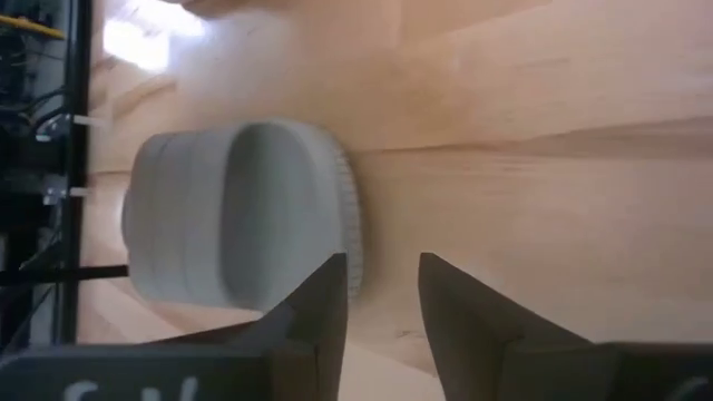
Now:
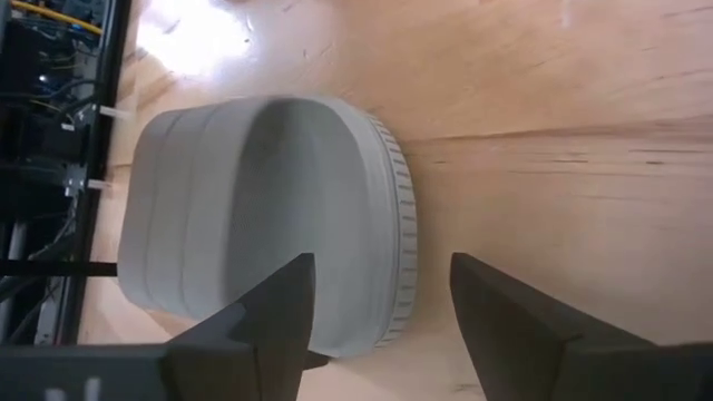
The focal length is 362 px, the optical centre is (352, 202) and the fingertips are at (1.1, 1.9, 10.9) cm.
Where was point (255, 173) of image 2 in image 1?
[235, 187]
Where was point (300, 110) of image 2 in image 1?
[268, 135]
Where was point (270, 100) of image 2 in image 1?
[244, 127]
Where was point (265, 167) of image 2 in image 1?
[243, 182]
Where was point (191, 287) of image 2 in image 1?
[194, 282]
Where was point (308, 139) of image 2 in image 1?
[276, 159]
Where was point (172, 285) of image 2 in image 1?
[178, 282]
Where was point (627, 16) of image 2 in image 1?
[494, 64]
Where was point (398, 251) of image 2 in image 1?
[347, 241]
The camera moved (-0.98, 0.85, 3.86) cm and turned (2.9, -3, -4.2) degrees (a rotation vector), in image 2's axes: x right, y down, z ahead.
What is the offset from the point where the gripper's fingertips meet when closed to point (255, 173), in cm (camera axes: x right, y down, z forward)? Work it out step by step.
In image 1: (235, 187)
Lens distortion: small
Without the rotation = (235, 187) rotated by (-2.9, 3, 4.2) degrees = (256, 198)
Parallax in y = 198 - 173 = 25 px
Pixels from centre = 198 - 202 = -4 px
Depth = (focal length · move down - pixels from centre · move ahead) / parallax = (362 · 0.85 - (-4) · 3.86) / 25 = (307.7 - (-15.44)) / 25 = 323.14 / 25 = 12.9 cm
Right of the camera = (x - centre x) · depth / focal length = (255 - 352) · 12.9 / 362 = -3.5 cm
Down from the camera = (y - centre y) · depth / focal length = (173 - 202) · 12.9 / 362 = -1.0 cm
Offset = (right, down, depth) - fingertips = (-3.5, -1.0, 12.9) - (1.1, 1.9, 10.9) = (-4.6, -2.9, 2.0) cm
Is that point where the fingertips would close? no
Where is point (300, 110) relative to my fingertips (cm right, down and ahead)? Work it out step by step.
In image 1: (268, 135)
Lens distortion: small
Without the rotation = (268, 135) rotated by (-2.9, 3, 4.2) degrees = (293, 149)
Parallax in y = 149 - 110 = 39 px
Pixels from centre = 149 - 202 = -53 px
Depth = (focal length · move down - pixels from centre · move ahead) / parallax = (362 · 0.85 - (-53) · 3.86) / 39 = (307.7 - (-204.58)) / 39 = 512.28 / 39 = 13.1 cm
Right of the camera = (x - centre x) · depth / focal length = (300 - 352) · 13.1 / 362 = -1.9 cm
Down from the camera = (y - centre y) · depth / focal length = (110 - 202) · 13.1 / 362 = -3.3 cm
Offset = (right, down, depth) - fingertips = (-1.9, -3.3, 13.1) - (1.1, 1.9, 10.9) = (-3.0, -5.2, 2.2) cm
Is that point where the fingertips would close? no
